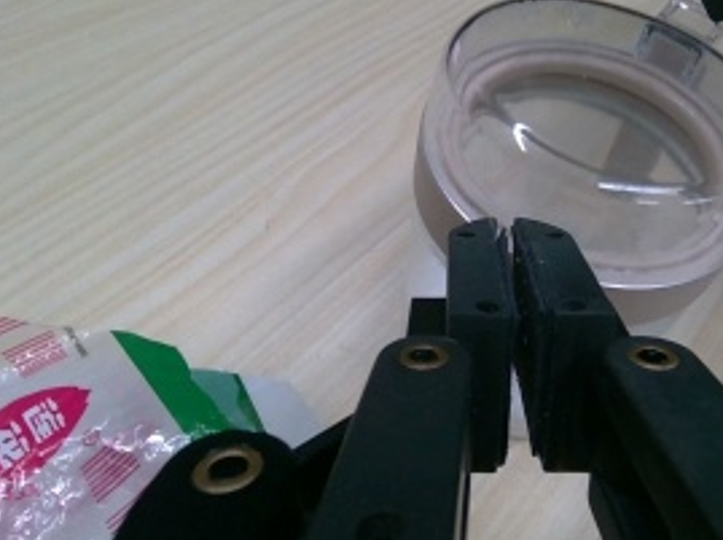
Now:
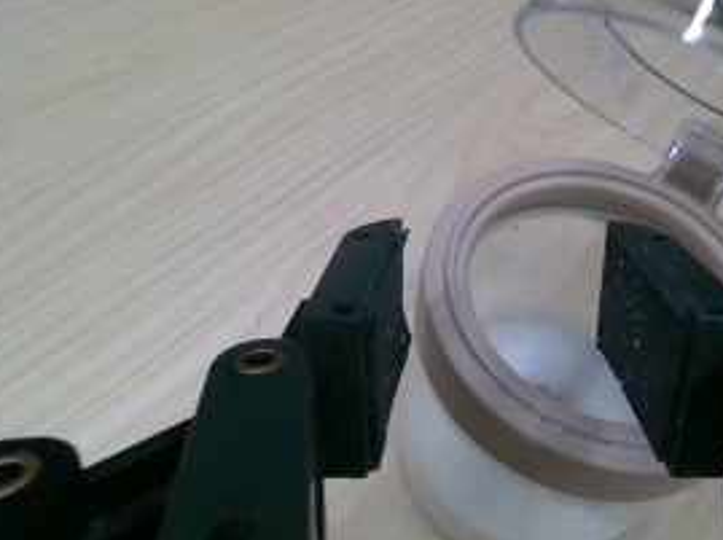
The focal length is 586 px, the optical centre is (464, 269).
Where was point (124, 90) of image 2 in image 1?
[131, 21]
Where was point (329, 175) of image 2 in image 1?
[331, 99]
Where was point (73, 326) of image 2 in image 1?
[94, 230]
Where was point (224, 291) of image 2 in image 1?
[234, 201]
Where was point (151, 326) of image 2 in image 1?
[167, 230]
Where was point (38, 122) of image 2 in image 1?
[50, 50]
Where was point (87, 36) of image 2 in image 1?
out of view
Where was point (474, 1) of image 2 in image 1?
out of view
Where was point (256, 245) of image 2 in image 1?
[264, 161]
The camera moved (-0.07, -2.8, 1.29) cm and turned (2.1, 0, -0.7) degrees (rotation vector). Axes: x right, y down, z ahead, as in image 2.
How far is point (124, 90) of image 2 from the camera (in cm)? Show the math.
Same point in image 1: (131, 21)
Lens distortion: small
Without the rotation = (131, 21) rotated by (-2.1, 0, 0.7) degrees = (139, 42)
Parallax in y = 42 - 90 = -48 px
Pixels from centre = 42 - 269 = -227 px
Depth = (focal length * move down - pixels from centre * move ahead) / parallax = (586 * (-2.8) - (-227) * 1.29) / (-48) = (-1640.8 - (-292.83)) / (-48) = -1347.97 / (-48) = 28.1 cm
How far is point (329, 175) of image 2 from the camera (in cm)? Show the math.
Same point in image 1: (331, 99)
Lens distortion: small
Without the rotation = (331, 99) rotated by (-2.1, 0, 0.7) degrees = (334, 120)
Parallax in y = 120 - 175 = -55 px
Pixels from centre = 120 - 269 = -149 px
Depth = (focal length * move down - pixels from centre * move ahead) / parallax = (586 * (-2.8) - (-149) * 1.29) / (-55) = (-1640.8 - (-192.21)) / (-55) = -1448.59 / (-55) = 26.3 cm
